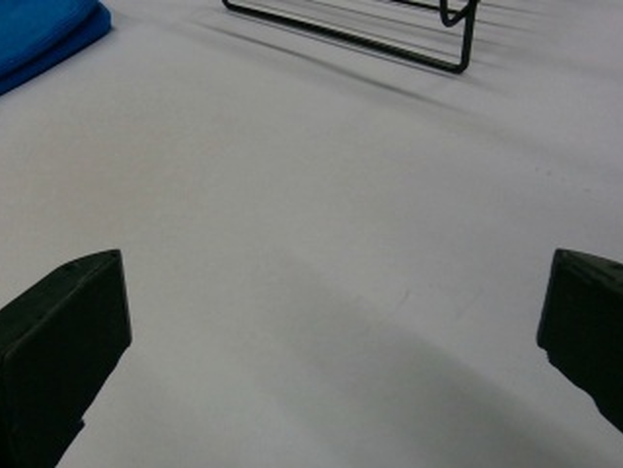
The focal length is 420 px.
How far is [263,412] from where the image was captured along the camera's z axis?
0.453 ft

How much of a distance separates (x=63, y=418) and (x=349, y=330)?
99 mm

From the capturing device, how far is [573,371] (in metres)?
0.084

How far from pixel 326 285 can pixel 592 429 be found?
0.092 m

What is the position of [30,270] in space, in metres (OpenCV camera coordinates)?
(-0.134, 0.017, 0.193)

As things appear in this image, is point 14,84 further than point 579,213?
Yes

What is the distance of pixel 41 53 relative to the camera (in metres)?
0.310

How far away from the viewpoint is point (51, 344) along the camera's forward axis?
66 mm

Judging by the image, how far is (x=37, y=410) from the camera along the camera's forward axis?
62 mm

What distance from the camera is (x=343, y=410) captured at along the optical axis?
0.442ft

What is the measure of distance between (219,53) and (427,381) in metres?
0.245

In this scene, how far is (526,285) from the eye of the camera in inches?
5.92

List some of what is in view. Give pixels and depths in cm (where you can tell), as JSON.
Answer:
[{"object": "wire rack", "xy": [378, 47]}, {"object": "blue cloth", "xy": [8, 43], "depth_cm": 31.4}]

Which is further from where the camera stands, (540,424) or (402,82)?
(402,82)

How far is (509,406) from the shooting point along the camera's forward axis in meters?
0.128

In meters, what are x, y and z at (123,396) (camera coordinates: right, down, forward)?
(-0.068, 0.059, 0.149)

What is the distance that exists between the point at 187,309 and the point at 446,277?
0.100 m

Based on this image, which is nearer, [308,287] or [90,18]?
[308,287]
